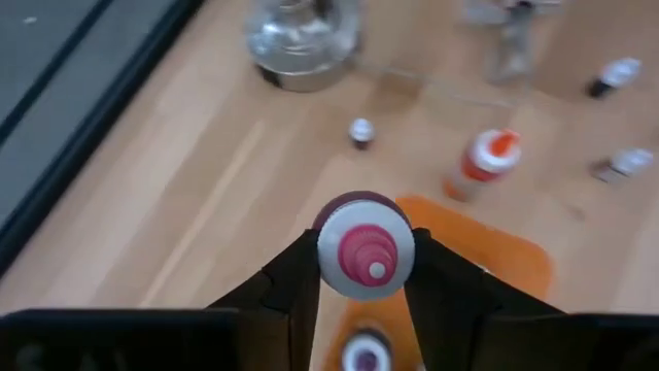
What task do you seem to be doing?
Picking up or moving a bottle
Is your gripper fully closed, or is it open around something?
It is partly open, with its fingers closed around a bottle.
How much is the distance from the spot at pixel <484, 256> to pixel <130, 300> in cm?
35.0
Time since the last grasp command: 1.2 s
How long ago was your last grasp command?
The last grasp command was 1.2 s ago.
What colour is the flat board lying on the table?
Orange
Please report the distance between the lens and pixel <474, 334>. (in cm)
6.1
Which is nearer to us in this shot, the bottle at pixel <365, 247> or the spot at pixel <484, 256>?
bottle
